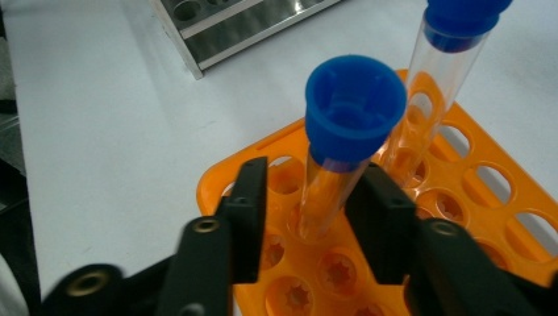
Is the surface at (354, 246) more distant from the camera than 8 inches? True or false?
false
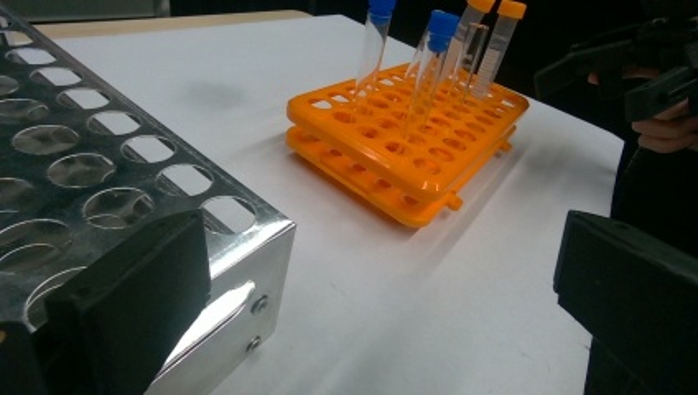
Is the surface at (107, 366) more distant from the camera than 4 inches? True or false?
false
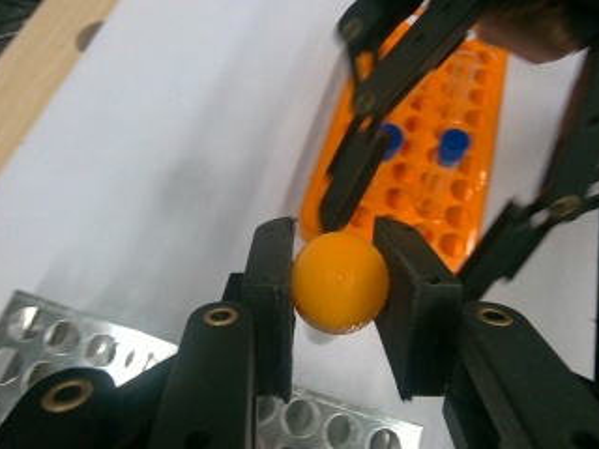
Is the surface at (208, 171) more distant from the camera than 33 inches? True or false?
false
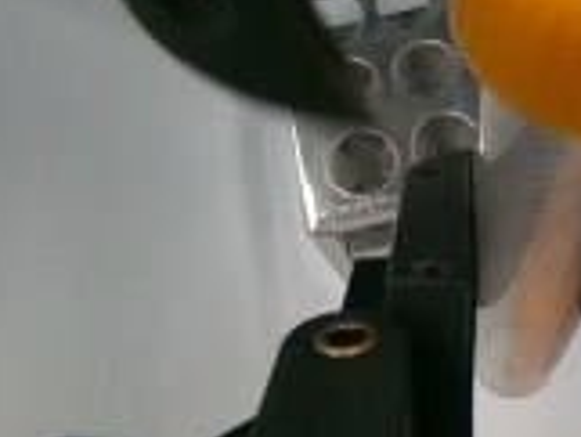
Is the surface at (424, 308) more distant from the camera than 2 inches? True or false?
true
